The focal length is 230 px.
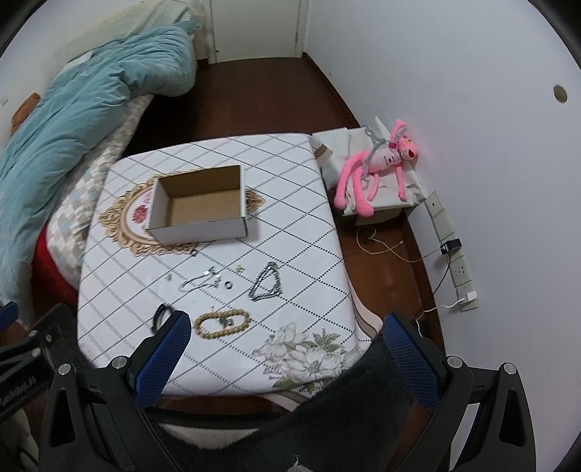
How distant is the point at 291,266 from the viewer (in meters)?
0.405

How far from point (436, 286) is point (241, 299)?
756 mm

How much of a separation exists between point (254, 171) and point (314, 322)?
0.340 metres

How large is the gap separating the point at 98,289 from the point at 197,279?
9.41 inches

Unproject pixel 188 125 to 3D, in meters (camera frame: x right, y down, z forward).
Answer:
(-0.628, -0.695, 1.213)

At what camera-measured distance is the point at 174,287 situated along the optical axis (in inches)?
14.50

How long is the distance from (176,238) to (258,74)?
181.9cm

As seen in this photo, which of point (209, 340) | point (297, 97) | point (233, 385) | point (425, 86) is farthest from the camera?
point (297, 97)

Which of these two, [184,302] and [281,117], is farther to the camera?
[281,117]

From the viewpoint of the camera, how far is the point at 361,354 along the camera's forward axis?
1.136 feet

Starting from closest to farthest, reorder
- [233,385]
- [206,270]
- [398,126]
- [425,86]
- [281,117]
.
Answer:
[233,385], [206,270], [425,86], [398,126], [281,117]

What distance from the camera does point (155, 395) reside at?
0.205 ft

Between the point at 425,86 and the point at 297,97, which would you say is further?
the point at 297,97

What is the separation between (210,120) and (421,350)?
1.507 meters

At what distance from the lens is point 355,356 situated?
34.1 centimetres

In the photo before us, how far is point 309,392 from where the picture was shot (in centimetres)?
33.2

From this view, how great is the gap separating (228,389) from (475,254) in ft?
2.453

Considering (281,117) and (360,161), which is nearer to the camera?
(360,161)

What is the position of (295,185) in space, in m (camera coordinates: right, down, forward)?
(0.012, -0.109, 0.486)

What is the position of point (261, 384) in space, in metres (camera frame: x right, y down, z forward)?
(-0.046, 0.237, 0.310)

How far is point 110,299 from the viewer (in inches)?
13.33

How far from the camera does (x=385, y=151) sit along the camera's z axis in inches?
31.41

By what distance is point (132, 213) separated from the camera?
16.83 inches
